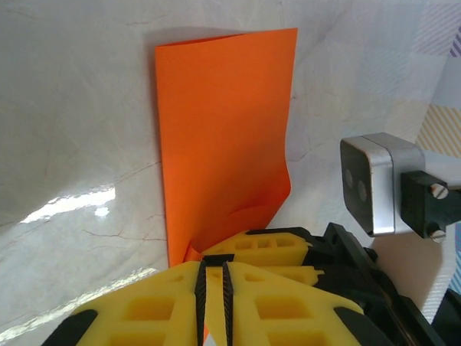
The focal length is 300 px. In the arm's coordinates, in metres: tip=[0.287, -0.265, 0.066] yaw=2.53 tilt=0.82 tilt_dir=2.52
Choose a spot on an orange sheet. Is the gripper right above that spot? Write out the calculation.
Orange sheet: at (223, 87)
Where the gripper would land: (126, 214)
Gap right in the picture ≈ 0.055 m
Gap up in the picture ≈ 0.043 m
Picture right, in the arm's axes = (cos(yaw), sin(yaw)) = (cos(2.53), sin(2.53)) = (-0.819, 0.574)
Picture up, in the arm's axes = (-sin(yaw), cos(yaw)) = (-0.574, -0.819)
Move = gap right · picture right + gap up · picture up = 0.055 · (-0.819, 0.574) + 0.043 · (-0.574, -0.819) = (-0.070, -0.004) m
Target = tip + move = (0.287, -0.265) + (-0.070, -0.004) = (0.217, -0.269) m
Length of the move = √((-0.070)² + (-0.004)²) = 0.070 m
Lined up (within 0.02 m)? 0.070 ≥ 0.02, so no
